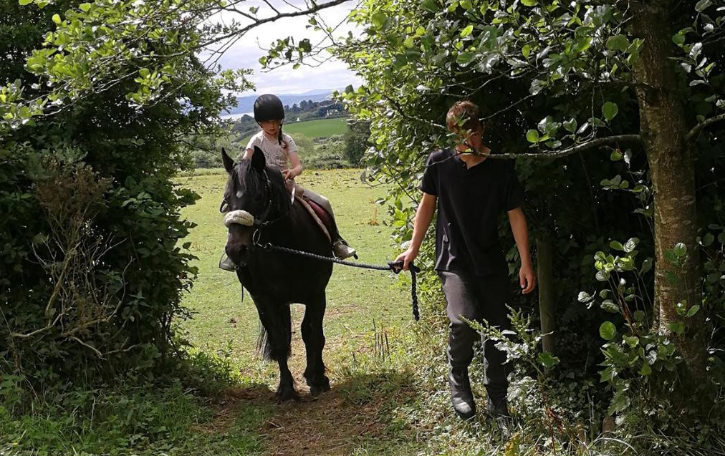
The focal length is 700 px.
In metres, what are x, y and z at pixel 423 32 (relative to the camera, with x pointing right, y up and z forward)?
(0.34, 1.10, 3.91)

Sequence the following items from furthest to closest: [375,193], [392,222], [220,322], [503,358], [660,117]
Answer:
[375,193]
[220,322]
[392,222]
[503,358]
[660,117]

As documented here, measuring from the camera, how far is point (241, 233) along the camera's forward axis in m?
6.08

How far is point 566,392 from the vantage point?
5056mm

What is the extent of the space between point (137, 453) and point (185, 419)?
0.75 m

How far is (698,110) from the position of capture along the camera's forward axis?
13.7ft

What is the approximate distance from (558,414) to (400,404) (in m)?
1.65

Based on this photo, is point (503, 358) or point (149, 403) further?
point (149, 403)

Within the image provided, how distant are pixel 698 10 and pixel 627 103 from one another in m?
1.70

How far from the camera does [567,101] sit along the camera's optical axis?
4.72 meters

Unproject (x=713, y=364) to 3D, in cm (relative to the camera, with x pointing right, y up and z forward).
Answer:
(190, -74, 379)

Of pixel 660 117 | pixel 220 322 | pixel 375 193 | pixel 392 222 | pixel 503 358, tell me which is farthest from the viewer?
pixel 375 193

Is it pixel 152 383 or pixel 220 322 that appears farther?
pixel 220 322

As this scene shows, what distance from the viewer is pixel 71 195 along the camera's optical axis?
5712 mm

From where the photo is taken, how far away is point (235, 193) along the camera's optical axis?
20.5ft

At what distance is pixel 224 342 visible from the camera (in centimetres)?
949

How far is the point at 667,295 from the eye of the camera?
12.2ft

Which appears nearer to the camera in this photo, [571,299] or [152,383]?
[571,299]

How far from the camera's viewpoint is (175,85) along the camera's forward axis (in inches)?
251

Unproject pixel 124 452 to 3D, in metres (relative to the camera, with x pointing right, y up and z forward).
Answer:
(-1.69, -1.59, 5.04)

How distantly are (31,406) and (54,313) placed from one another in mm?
790

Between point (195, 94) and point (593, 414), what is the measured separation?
533 cm

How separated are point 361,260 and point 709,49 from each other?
32.5ft
